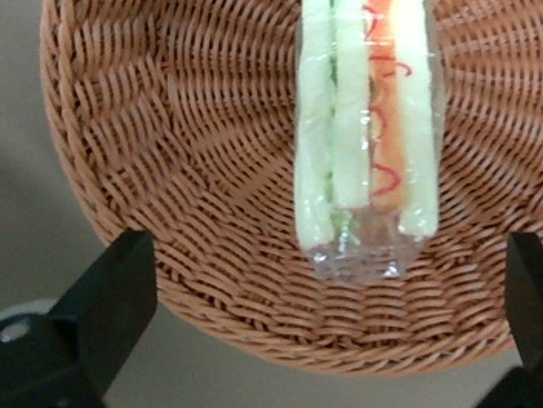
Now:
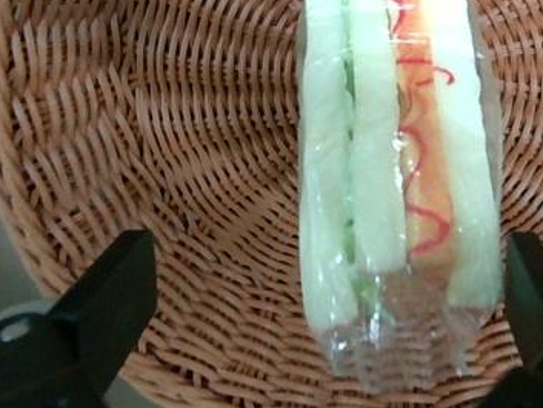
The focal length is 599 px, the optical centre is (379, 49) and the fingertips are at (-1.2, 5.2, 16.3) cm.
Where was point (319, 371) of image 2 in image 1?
[313, 300]
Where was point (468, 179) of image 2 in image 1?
[415, 145]
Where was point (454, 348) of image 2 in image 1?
[403, 265]
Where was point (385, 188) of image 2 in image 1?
[355, 150]
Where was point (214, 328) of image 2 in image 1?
[230, 265]
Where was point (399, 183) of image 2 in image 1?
[364, 147]
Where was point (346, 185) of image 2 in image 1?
[328, 148]
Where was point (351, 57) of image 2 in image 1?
[335, 54]
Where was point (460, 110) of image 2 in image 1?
[414, 95]
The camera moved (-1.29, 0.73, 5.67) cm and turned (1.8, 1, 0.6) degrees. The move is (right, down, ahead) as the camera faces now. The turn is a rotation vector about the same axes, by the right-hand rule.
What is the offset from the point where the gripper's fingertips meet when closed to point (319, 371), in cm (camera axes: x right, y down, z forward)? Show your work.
Same point in image 1: (313, 300)
Lens distortion: small
Corrected for the turn = (313, 300) rotated by (-1.8, -1, -0.6) degrees = (304, 324)
Disparity in y = 324 - 371 = -47 px
Pixels from centre = 324 - 49 = 275 px
Depth = (focal length * move down - pixels from centre * move ahead) / disparity = (599 * 0.73 - 275 * 5.67) / (-47) = (437.27 - 1559.25) / (-47) = -1121.98 / (-47) = 23.9 cm
Right of the camera = (x - centre x) * depth / focal length = (319 - 379) * 23.9 / 599 = -2.4 cm
Down from the camera = (y - centre y) * depth / focal length = (371 - 49) * 23.9 / 599 = 12.8 cm
Offset = (right, down, depth) - fingertips = (-2.4, 12.8, 23.9) - (-1.2, 5.2, 16.3) = (-1.2, 7.6, 7.6) cm
Between the fingers? no
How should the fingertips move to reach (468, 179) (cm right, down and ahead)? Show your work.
Same point in image 1: (415, 145)
Lens distortion: small
Corrected for the turn = (415, 145) rotated by (-1.8, -1, -0.6) degrees = (406, 164)
Disparity in x = 406 - 468 = -62 px
Pixels from centre = 406 - 379 = 27 px
Depth = (focal length * move right - pixels from centre * move ahead) / disparity = (599 * (-1.29) - 27 * 5.67) / (-62) = (-772.71 - 153.09) / (-62) = -925.8 / (-62) = 14.9 cm
Right of the camera = (x - centre x) * depth / focal length = (468 - 379) * 14.9 / 599 = 2.2 cm
Down from the camera = (y - centre y) * depth / focal length = (179 - 49) * 14.9 / 599 = 3.2 cm
Offset = (right, down, depth) - fingertips = (2.2, 3.2, 14.9) - (-1.2, 5.2, 16.3) = (3.4, -2.0, -1.4) cm
Between the fingers? no
